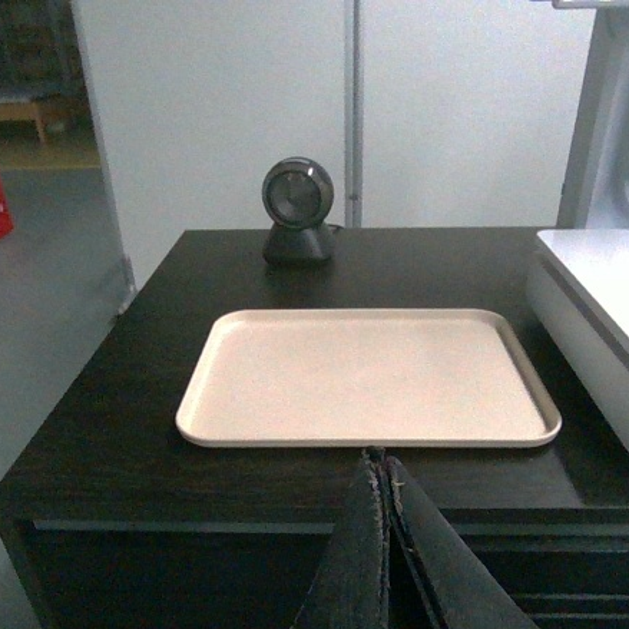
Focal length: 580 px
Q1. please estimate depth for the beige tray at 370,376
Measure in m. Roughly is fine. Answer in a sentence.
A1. The range from the camera to the beige tray at 370,376 is 0.53 meters.

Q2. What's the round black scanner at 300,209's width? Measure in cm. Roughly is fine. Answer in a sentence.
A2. The round black scanner at 300,209 is approximately 8 centimeters in width.

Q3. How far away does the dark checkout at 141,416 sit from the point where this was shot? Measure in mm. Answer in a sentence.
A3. The camera sees the dark checkout at 141,416 at a depth of 484 millimeters.

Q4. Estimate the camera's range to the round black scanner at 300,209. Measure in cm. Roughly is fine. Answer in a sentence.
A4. From where the picture was taken, the round black scanner at 300,209 is about 74 centimeters away.

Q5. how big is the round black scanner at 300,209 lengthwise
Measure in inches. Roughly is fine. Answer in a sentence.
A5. Judging from the image, the round black scanner at 300,209 is about 5 inches long.

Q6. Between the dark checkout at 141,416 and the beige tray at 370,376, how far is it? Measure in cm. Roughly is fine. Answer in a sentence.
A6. A straight line from the beige tray at 370,376 to the dark checkout at 141,416 would be 20 centimeters long.

